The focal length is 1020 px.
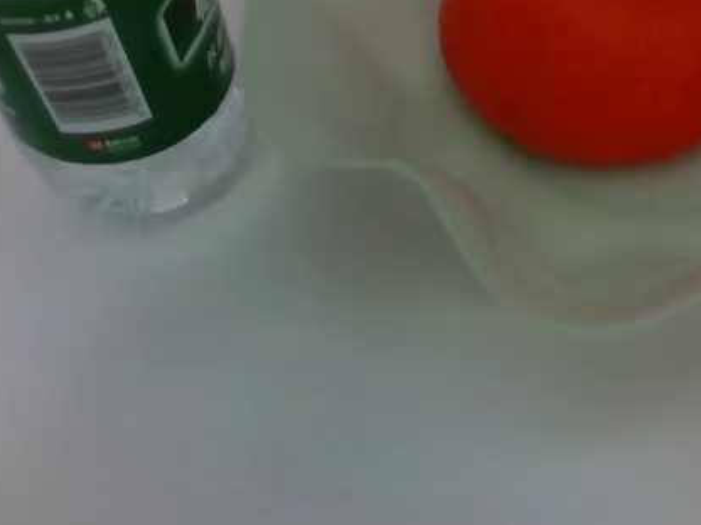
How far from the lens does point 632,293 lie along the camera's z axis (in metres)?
0.249

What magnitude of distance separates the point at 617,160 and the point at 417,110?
0.189ft

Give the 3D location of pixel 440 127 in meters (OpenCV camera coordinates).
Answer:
(0.025, -0.037, 0.277)

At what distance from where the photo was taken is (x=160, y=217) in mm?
274

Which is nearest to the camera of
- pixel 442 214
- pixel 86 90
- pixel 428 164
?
pixel 442 214

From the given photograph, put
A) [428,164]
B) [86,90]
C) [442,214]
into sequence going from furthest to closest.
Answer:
[428,164], [86,90], [442,214]

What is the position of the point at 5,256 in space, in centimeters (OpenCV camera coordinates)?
(-8.9, -0.1, 27.6)

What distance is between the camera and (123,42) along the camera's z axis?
0.223m

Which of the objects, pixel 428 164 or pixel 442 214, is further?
pixel 428 164

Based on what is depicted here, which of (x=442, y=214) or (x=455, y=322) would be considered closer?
(x=442, y=214)

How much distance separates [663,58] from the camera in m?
0.236

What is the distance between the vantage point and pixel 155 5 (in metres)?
0.222

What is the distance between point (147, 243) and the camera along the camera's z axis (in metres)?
0.274

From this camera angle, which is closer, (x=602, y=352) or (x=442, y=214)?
(x=442, y=214)

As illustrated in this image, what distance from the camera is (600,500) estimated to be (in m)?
0.223

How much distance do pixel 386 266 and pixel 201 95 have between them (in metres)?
0.062

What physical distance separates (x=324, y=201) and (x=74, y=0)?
0.287 feet

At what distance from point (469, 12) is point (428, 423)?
4.06 inches

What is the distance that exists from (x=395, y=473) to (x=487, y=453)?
22 millimetres

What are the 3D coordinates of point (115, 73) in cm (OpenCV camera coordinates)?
(-5.1, -4.1, 22.8)

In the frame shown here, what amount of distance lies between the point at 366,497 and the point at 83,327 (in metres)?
0.085

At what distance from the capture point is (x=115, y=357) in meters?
0.256

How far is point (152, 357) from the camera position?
255 mm
